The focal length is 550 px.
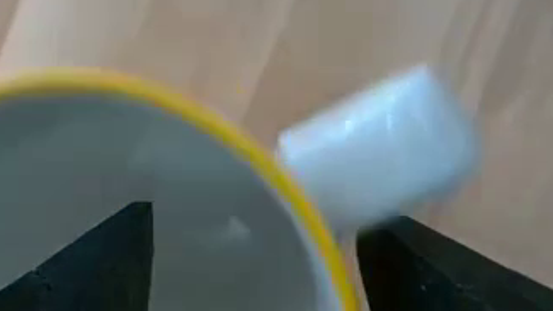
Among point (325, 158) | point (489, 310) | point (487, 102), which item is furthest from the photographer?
point (487, 102)

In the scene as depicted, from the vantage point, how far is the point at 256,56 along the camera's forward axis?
17.6 centimetres

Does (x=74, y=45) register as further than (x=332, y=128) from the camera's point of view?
Yes

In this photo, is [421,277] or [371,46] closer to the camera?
[421,277]

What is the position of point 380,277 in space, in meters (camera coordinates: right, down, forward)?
(0.017, 0.021, 0.097)

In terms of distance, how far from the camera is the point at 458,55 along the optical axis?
0.172 metres

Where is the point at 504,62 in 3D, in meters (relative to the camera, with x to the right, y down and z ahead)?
(0.067, -0.028, 0.172)

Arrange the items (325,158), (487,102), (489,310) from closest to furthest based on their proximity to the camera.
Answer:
(489,310) → (325,158) → (487,102)

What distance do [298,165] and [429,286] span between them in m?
0.027

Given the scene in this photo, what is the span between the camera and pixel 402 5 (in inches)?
6.77

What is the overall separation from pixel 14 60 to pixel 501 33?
15.8cm

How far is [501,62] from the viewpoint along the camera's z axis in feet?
0.564

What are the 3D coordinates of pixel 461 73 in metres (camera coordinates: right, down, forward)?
(0.055, -0.025, 0.173)

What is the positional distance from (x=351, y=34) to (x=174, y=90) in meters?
0.059

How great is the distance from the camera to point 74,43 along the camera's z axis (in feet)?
0.589

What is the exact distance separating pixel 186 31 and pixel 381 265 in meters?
0.111

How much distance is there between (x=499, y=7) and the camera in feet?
0.559

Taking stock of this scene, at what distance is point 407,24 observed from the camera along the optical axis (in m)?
0.172

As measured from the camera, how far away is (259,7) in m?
0.175

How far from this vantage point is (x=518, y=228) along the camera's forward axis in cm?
17.6

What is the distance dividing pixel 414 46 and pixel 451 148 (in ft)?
0.295

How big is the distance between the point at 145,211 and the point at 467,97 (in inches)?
4.49

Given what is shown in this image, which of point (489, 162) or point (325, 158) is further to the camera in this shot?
point (489, 162)
